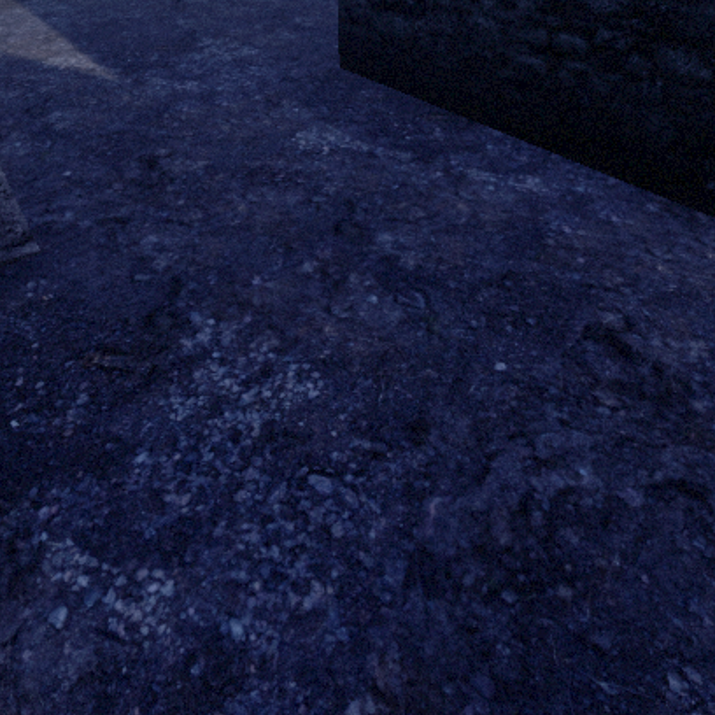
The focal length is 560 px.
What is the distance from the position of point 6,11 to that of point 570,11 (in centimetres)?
722

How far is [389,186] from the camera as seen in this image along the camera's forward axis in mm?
3769

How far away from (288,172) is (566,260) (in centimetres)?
198

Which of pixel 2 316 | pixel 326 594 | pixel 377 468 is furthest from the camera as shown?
pixel 2 316

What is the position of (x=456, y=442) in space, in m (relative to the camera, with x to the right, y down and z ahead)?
(0.40, 0.34, 2.34)

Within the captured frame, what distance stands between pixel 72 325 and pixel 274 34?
485cm

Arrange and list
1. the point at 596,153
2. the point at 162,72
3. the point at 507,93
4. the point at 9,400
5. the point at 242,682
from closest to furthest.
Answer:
1. the point at 242,682
2. the point at 9,400
3. the point at 596,153
4. the point at 507,93
5. the point at 162,72

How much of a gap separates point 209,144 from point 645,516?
12.4 ft

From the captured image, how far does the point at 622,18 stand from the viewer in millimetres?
3282

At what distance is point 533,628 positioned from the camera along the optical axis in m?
1.86

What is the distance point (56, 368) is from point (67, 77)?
4.07 metres

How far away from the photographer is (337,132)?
435cm

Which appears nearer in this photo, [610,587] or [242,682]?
[242,682]

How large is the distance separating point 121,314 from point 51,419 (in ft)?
2.25

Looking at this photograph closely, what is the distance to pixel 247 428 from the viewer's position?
2378 millimetres

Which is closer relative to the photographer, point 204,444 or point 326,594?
point 326,594

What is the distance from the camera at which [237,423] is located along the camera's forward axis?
240 centimetres

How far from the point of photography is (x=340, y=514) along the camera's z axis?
2117mm

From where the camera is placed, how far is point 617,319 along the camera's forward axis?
2859 mm

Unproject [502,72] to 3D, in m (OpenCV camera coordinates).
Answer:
(1.06, -2.11, 4.07)

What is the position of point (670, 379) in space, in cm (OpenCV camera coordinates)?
(140, 9, 259)

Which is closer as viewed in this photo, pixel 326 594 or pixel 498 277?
pixel 326 594

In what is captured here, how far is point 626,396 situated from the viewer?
2.52 metres
